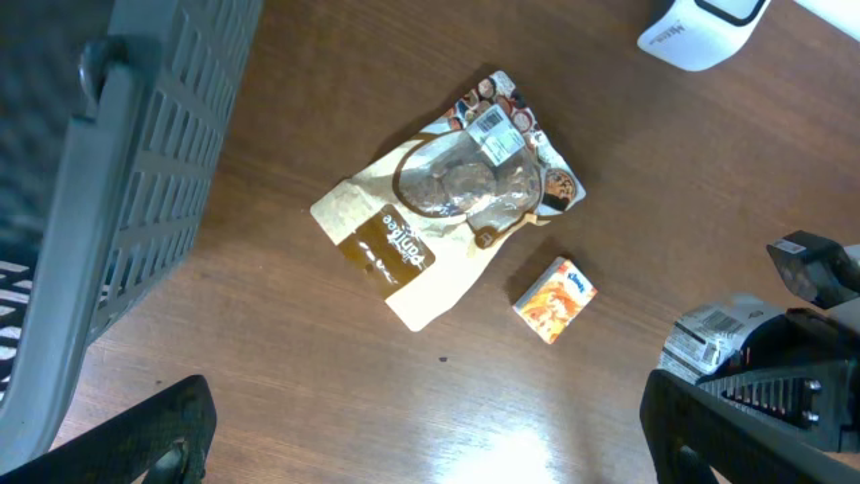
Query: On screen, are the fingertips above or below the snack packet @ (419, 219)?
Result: Below.
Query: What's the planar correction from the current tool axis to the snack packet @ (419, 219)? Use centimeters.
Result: 1.2 centimetres left / 8.8 centimetres down.
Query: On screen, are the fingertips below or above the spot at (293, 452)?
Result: Above.
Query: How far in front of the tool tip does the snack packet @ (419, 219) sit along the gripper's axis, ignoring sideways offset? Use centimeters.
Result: 30.5 centimetres.
